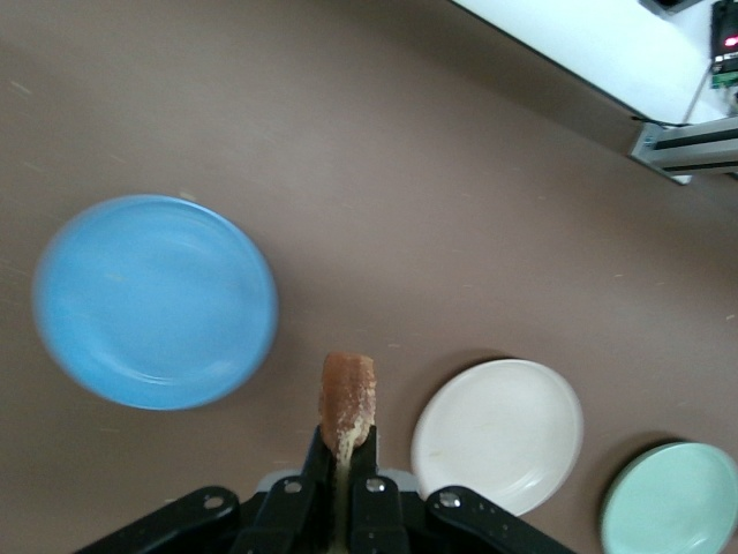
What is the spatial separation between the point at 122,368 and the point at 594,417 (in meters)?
0.530

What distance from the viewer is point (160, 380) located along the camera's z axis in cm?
42.8

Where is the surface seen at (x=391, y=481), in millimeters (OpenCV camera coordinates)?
(5, 54, 120)

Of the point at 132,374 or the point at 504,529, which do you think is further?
the point at 132,374

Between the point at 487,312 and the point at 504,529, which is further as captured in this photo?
the point at 487,312

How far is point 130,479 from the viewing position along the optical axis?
451 millimetres

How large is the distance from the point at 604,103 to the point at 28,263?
595 millimetres

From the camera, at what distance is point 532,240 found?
1.605ft

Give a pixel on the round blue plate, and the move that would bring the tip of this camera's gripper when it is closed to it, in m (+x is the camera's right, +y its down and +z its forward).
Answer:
[155, 302], offset (-0.195, -0.043, 0.256)

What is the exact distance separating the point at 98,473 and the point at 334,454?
42.7cm

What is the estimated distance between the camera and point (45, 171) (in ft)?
1.284

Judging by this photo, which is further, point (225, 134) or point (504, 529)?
point (225, 134)

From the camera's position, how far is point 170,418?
0.448m

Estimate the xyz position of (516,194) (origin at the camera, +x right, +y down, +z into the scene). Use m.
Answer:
(0.153, -0.094, 0.477)

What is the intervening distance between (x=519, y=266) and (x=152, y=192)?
379 millimetres

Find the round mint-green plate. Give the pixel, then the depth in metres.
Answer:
(674,503), 0.580 metres

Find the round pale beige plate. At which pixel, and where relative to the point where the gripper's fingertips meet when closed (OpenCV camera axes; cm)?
[498, 435], offset (15.6, 11.6, 35.3)

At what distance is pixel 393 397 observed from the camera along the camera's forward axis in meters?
0.490

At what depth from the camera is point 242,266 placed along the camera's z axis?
421 mm

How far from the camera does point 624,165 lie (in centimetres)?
49.4
